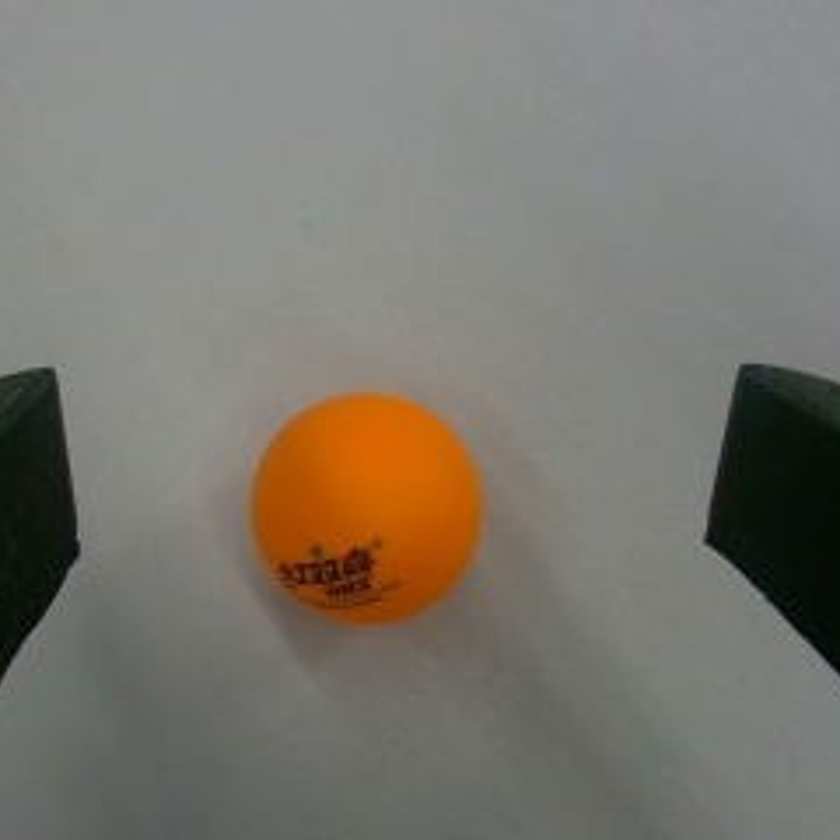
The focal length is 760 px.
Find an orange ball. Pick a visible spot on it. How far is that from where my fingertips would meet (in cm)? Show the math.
Where the fingertips would meet: at (397, 478), depth ≈ 11.2 cm
Orange ball: at (369, 498), depth ≈ 11.6 cm
Forward = object depth - fingertip depth = 11.6 - 11.2 = 0.4 cm
Right of the fingertips ≈ -0.4 cm
Down from the fingertips ≈ 0.3 cm
Total distance = √(forward² + right² + down²) = √(0.4² + (-0.4)² + 0.3²) = 0.6 cm
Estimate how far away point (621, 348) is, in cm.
16.2
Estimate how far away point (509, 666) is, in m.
0.146
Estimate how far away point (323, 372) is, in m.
0.160
